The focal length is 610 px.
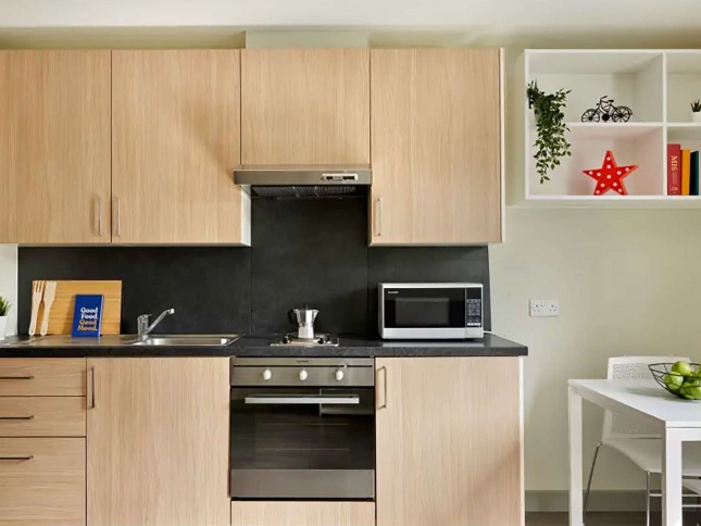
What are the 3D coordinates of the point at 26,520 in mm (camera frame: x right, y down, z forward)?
(-1392, 1105, 2584)

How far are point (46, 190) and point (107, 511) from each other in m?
1.49

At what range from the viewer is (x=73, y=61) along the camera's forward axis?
2.88 m

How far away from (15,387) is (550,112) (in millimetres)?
2772

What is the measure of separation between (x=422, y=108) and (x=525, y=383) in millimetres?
1561

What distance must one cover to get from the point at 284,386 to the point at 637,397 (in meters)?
1.45

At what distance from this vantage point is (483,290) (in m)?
3.15

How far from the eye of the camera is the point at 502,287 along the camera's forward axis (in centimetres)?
330

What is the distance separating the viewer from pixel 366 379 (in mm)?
2628

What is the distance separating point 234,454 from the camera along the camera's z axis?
2.62 meters

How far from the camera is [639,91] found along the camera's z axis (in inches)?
129

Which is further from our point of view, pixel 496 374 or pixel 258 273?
pixel 258 273

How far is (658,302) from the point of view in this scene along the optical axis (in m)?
3.33

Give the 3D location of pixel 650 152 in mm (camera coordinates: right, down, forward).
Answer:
(1519, -558, 3142)

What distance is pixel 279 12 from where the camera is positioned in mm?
2914

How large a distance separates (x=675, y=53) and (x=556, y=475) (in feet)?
7.33

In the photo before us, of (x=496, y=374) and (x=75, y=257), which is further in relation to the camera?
(x=75, y=257)

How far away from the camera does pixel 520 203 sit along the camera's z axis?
10.5 feet

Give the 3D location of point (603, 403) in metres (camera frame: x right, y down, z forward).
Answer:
(1.06, 0.59, 2.57)

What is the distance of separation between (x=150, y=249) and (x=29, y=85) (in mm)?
965
